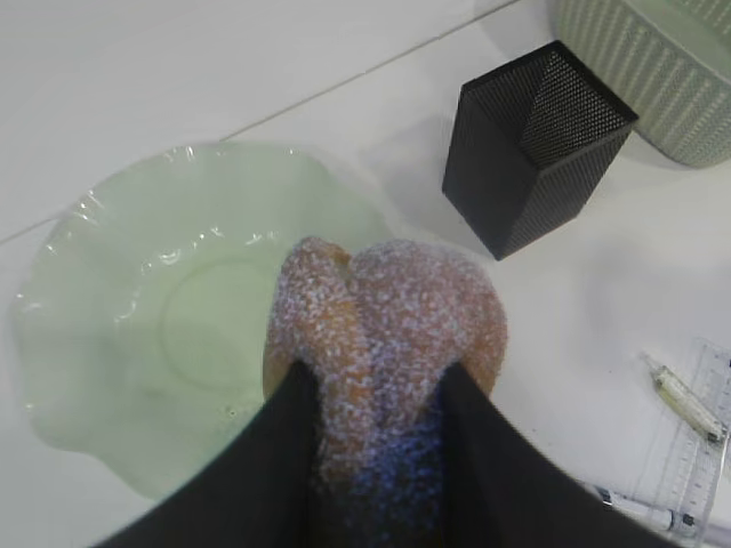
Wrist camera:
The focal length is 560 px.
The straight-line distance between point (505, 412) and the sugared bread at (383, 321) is 10.3 in.
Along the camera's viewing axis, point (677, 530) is 12.2 in out.
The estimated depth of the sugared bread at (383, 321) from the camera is 4.3 in.
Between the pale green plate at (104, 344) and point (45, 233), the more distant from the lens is point (45, 233).
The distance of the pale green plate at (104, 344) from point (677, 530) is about 13.6 in.
